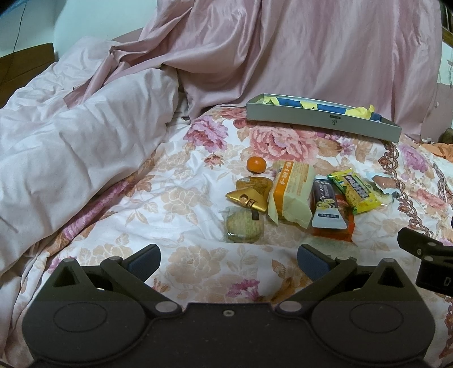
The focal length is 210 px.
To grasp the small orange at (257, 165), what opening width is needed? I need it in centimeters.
Just about 3.7 centimeters.
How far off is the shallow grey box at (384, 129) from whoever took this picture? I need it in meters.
The camera is 0.337 meters from the shallow grey box at (384, 129).
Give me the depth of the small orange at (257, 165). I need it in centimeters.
38.6 centimeters from the camera.
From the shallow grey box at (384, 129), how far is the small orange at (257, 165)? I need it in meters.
0.288 meters or so.
